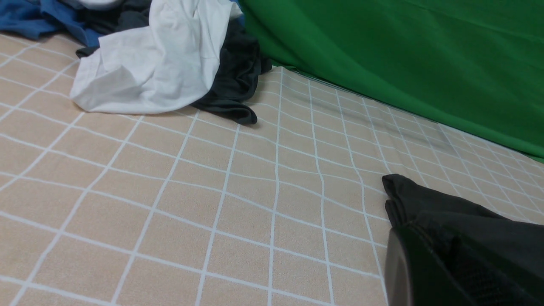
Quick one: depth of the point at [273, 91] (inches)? The depth is 21.3 in.
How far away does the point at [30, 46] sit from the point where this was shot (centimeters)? Somewhere near 41.8 cm.
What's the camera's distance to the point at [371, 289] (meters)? The camera is 0.304 m from the point at [371, 289].
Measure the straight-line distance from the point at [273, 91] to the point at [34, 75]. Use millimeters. Roughly 286 mm in a straight line.
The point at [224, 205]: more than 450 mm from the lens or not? nope
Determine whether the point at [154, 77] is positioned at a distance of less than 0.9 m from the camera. yep
